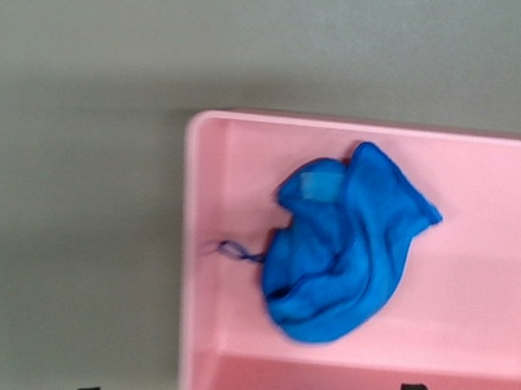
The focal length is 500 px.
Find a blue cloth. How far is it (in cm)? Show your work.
Pixel: (332, 268)
Endpoints: (268, 309), (403, 175)
Span in the image = sqrt((403 - 268)**2 + (309 - 175)**2) = 190 px
Actual span ~ 15.2 cm
Distance = focal length * actual span / span in the image = 500 * 15.2 / 190 = 40.0 cm
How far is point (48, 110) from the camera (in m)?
0.390
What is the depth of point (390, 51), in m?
0.371
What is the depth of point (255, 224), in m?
0.416
